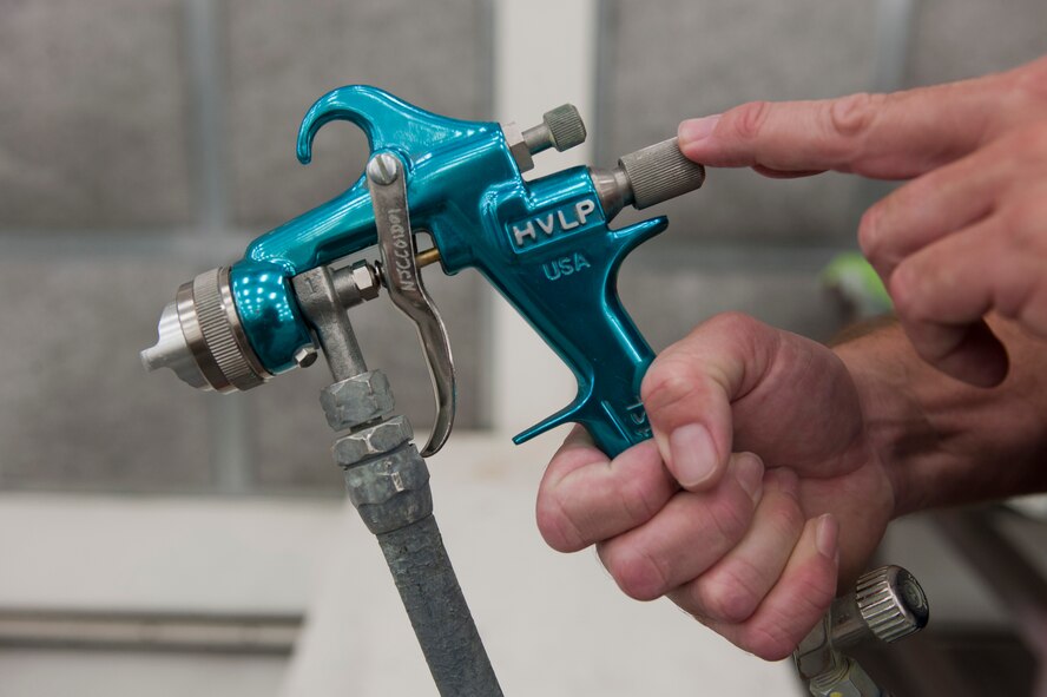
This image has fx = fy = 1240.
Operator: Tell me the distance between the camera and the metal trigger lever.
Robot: Approximately 399 mm.
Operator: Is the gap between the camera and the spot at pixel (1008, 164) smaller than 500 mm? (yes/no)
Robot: Yes.
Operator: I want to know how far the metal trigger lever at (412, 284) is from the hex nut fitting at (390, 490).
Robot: Approximately 66 mm.
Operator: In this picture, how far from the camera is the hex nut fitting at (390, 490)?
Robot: Approximately 386 mm.
